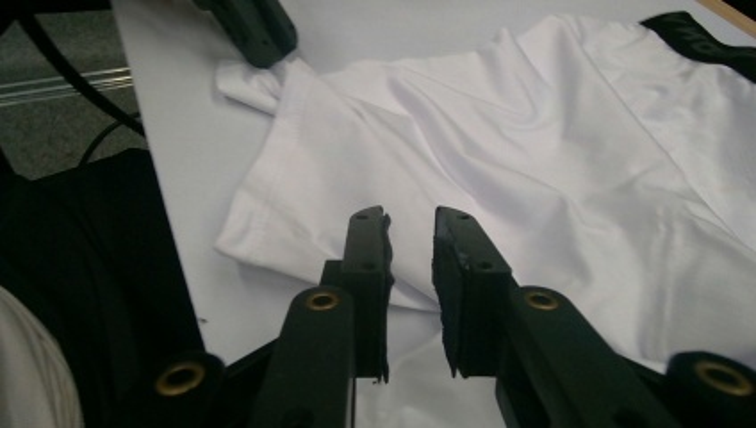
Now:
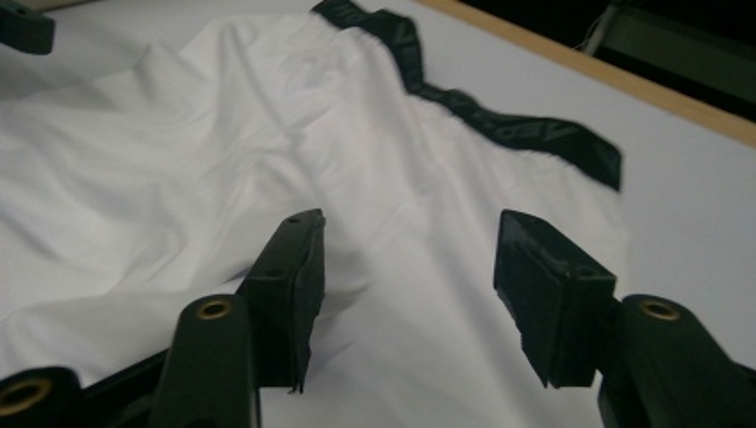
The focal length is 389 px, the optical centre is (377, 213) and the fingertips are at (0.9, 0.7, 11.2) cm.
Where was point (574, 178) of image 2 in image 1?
out of view
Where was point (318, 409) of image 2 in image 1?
out of view
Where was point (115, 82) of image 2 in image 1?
[468, 63]
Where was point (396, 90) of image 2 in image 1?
out of view
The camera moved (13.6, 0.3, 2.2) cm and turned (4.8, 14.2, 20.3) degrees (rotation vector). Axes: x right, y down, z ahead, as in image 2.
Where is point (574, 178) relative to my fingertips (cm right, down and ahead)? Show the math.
In image 1: out of view, so can't triangulate
Estimated depth ≈ 24.2 cm
Right of the camera = (x − centre x) × depth ÷ focal length = (574 − 377) × 24.2 ÷ 389 = 12.3 cm
Down from the camera = (y − centre y) × depth ÷ focal length = (178 − 213) × 24.2 ÷ 389 = -2.2 cm
Offset = (right, down, depth) − fingertips = (12.3, -2.2, 24.2) − (0.9, 0.7, 11.2) = (11.4, -2.9, 13.0) cm
Between the fingers? no
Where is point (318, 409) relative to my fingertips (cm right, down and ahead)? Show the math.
In image 1: out of view, so can't triangulate
Estimated depth ≈ 14.3 cm
Right of the camera = (x − centre x) × depth ÷ focal length = (318 − 377) × 14.3 ÷ 389 = -2.2 cm
Down from the camera = (y − centre y) × depth ÷ focal length = (409 − 213) × 14.3 ÷ 389 = 7.2 cm
Offset = (right, down, depth) − fingertips = (-2.2, 7.2, 14.3) − (0.9, 0.7, 11.2) = (-3.1, 6.5, 3.1) cm
Between the fingers? no
